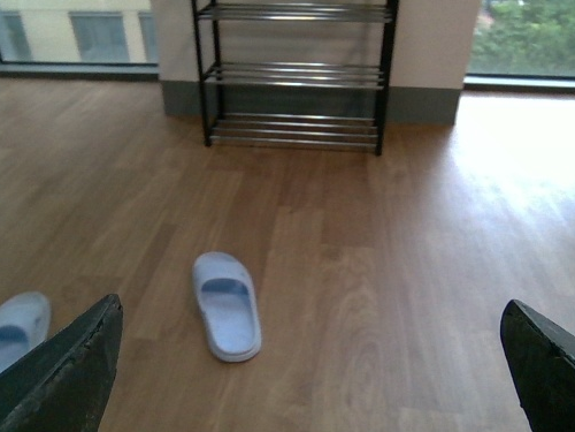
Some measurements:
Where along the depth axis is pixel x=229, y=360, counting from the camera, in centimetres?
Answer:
About 70.4 centimetres from the camera.
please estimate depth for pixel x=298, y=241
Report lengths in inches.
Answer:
About 38.3 inches from the camera.
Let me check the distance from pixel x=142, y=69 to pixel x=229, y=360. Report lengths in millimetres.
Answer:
Close to 1442 millimetres.
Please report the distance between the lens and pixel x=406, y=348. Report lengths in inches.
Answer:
That's 29.2 inches.
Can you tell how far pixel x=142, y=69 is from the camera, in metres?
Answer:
The camera is 1.796 metres from pixel x=142, y=69.
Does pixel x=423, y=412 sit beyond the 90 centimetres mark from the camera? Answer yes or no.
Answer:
no
